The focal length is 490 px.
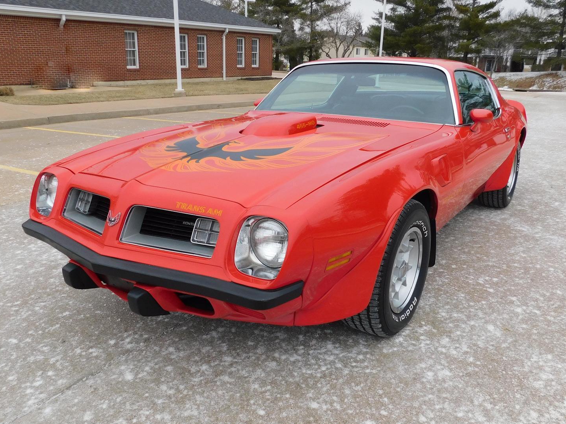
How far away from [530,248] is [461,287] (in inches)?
39.1

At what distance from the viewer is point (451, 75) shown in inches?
136

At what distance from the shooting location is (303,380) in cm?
219

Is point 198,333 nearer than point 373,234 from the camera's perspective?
No

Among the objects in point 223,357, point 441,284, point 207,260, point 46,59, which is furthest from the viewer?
point 46,59

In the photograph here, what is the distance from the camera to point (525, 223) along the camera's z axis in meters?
4.29

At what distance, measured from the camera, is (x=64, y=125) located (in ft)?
32.8

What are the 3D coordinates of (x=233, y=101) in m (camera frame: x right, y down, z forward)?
(-1.46, -3.26, 14.31)

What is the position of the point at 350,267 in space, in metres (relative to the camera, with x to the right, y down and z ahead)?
(0.29, 0.24, 2.08)

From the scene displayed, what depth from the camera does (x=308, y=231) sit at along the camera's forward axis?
184 cm

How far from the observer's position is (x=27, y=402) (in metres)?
2.02

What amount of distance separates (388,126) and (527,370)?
158cm

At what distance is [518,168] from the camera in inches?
246

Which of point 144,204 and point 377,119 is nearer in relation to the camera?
point 144,204

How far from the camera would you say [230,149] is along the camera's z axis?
104 inches

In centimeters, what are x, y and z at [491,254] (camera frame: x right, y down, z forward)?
(154, 31, 362)

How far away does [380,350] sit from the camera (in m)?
2.41

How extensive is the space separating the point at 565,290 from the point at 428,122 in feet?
4.43

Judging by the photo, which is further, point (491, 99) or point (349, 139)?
point (491, 99)

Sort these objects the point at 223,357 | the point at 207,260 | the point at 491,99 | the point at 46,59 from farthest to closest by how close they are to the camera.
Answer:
the point at 46,59
the point at 491,99
the point at 223,357
the point at 207,260

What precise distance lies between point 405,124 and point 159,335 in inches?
77.5

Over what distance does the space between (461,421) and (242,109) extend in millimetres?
12083

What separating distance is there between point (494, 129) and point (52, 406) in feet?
11.4
